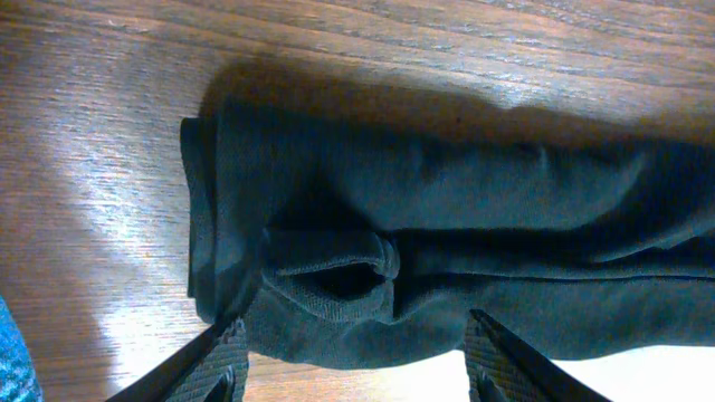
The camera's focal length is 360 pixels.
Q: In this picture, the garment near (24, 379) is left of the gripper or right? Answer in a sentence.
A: The lateral correction needed for the garment near (24, 379) is to the left.
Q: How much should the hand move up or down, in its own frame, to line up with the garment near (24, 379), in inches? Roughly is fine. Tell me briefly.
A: Move 2in down.
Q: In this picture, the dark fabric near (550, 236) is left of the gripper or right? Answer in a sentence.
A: The lateral correction needed for the dark fabric near (550, 236) is to the right.
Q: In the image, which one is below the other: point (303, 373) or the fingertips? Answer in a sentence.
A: In the image, point (303, 373) is below the fingertips.
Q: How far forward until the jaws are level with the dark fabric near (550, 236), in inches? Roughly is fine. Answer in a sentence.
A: Ignoring sideways offset, the dark fabric near (550, 236) is ahead of the fingertips along the gripper's axis by 2in.
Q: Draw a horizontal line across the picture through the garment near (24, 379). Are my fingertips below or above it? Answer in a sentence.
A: The fingertips appear above the garment near (24, 379) in the picture.
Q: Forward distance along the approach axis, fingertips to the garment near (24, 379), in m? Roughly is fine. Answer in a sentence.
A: For the fingertips to be even with the garment near (24, 379), the arm must advance 0.03m.
